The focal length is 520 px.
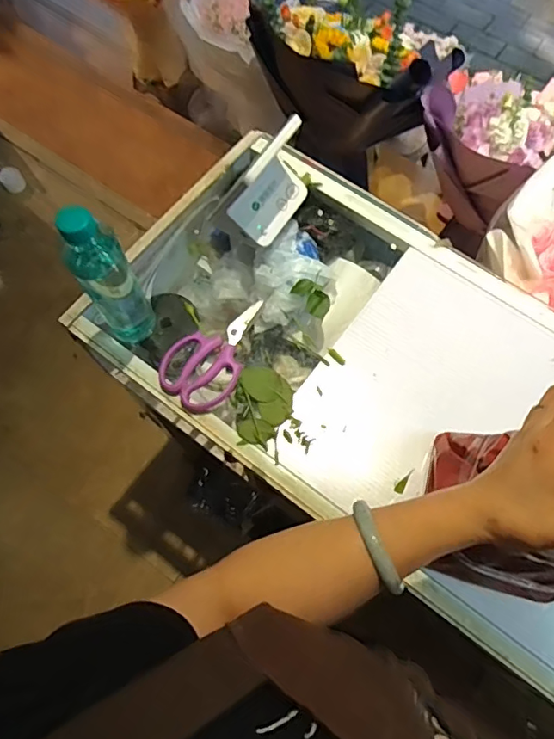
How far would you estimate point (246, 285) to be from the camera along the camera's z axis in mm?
716

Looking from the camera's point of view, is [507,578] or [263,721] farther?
[507,578]

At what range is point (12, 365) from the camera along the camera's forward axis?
4.736 ft

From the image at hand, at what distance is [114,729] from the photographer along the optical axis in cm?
20.2

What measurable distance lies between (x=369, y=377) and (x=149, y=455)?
2.843 feet

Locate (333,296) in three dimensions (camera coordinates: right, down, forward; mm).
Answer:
(80, -103, 728)

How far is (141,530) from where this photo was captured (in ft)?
4.245

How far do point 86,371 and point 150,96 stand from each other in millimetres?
1255

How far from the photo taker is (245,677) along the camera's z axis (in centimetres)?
24.1

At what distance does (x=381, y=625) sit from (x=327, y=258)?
93.1 centimetres

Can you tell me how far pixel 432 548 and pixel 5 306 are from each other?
1.468m

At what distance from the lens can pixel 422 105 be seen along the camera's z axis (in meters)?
1.074

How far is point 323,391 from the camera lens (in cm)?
62.7

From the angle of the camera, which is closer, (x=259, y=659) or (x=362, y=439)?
(x=259, y=659)

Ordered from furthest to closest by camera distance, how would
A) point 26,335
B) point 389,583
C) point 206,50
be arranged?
point 206,50
point 26,335
point 389,583

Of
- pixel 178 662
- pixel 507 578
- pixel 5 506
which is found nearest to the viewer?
pixel 178 662

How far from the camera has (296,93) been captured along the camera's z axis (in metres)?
1.202

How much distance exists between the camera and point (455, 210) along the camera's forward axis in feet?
4.143

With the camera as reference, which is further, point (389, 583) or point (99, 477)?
point (99, 477)

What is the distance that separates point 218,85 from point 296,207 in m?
1.427

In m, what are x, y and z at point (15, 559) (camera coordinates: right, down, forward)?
(-0.640, 0.465, 1.288)

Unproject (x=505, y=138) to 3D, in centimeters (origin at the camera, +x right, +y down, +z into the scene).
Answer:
(46.0, -46.6, 103.1)

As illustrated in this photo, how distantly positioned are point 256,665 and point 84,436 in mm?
1246
